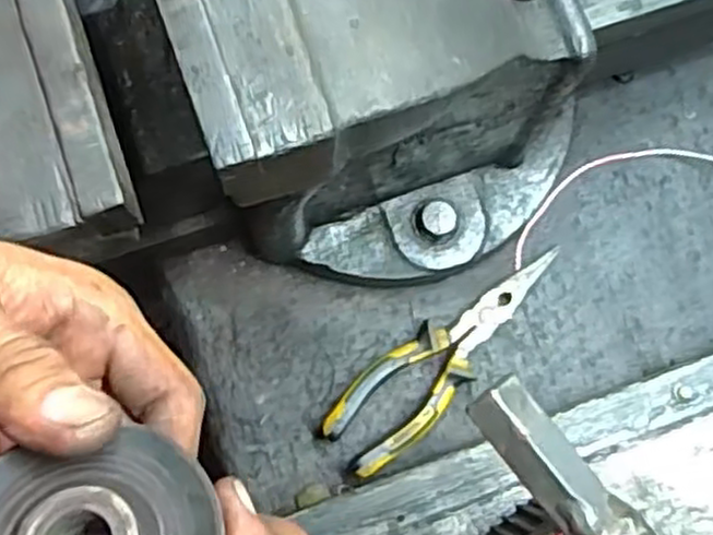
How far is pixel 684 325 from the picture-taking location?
0.560 m

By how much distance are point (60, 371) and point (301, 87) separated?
0.439 feet

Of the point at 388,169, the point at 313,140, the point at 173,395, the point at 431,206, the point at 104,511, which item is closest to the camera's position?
the point at 104,511

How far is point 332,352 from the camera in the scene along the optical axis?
54.5 centimetres

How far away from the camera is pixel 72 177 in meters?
0.279

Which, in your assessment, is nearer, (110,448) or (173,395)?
(110,448)

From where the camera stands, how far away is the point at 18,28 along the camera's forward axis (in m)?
0.292

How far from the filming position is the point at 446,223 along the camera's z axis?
0.516 m

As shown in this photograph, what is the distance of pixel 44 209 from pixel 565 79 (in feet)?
0.832

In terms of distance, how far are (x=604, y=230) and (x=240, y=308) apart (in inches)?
10.05

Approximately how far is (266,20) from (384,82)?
0.048 m

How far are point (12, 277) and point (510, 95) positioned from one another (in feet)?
0.862

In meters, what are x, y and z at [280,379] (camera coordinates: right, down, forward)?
(-0.050, 0.074, 0.538)

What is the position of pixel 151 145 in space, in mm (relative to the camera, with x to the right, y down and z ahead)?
(-103, -61, 408)

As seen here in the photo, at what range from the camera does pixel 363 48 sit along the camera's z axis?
0.306 m

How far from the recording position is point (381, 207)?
1.722ft

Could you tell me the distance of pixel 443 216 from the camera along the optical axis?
51.3 centimetres

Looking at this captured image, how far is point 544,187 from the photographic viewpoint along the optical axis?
540 millimetres

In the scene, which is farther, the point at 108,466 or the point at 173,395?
the point at 173,395

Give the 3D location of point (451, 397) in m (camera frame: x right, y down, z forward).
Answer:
(0.061, 0.084, 0.525)

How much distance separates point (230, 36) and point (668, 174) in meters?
0.387

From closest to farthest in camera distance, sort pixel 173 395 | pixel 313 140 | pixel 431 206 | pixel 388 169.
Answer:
pixel 173 395
pixel 313 140
pixel 388 169
pixel 431 206

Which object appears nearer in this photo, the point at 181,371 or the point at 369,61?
the point at 181,371
